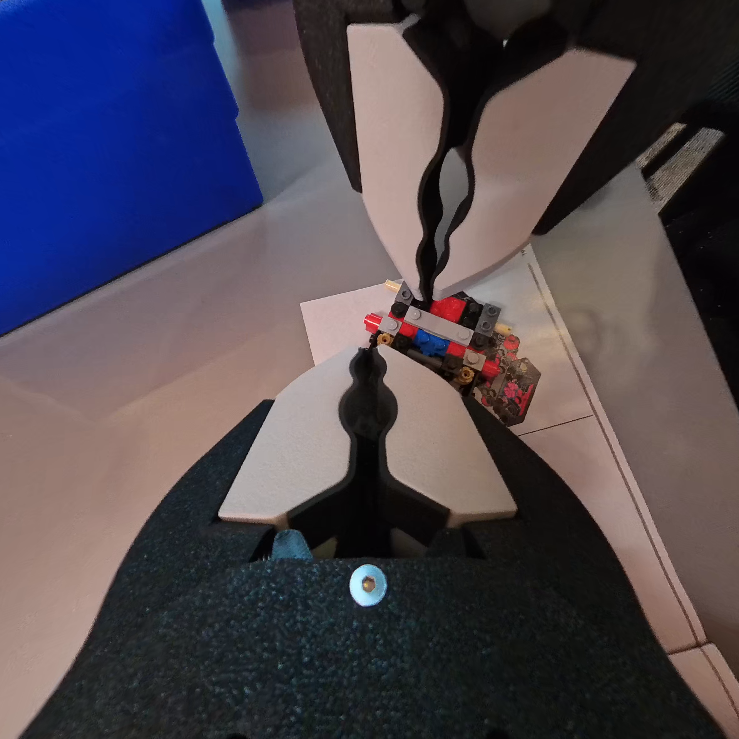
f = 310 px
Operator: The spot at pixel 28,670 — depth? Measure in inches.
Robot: 5.2 inches.
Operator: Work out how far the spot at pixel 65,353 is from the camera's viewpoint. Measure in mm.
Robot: 164 millimetres.
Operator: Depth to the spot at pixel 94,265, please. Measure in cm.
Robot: 15.8 centimetres.
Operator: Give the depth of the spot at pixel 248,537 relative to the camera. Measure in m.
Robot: 0.061 metres.
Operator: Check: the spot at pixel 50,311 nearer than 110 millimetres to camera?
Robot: No.
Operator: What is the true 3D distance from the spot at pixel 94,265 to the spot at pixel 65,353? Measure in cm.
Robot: 5.0 centimetres.
